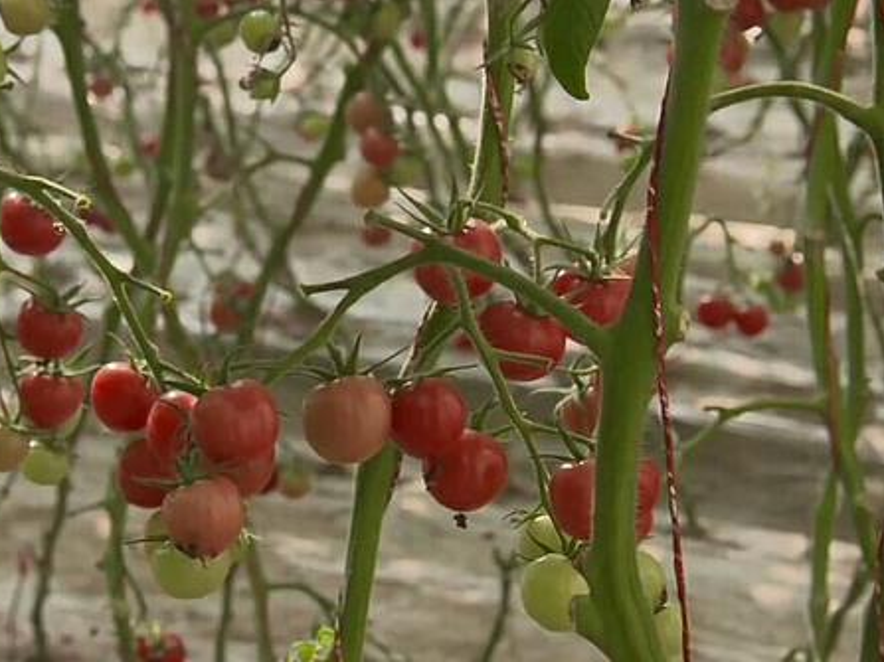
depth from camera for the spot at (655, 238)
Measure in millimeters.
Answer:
812 millimeters
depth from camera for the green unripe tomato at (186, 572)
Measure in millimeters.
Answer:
925 millimeters
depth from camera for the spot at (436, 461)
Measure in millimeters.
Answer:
891 millimeters
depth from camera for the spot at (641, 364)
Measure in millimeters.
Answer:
817 millimeters
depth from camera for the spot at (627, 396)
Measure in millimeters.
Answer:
819 millimeters
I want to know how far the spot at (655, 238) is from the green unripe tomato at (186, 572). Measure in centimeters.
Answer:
21.2 centimeters
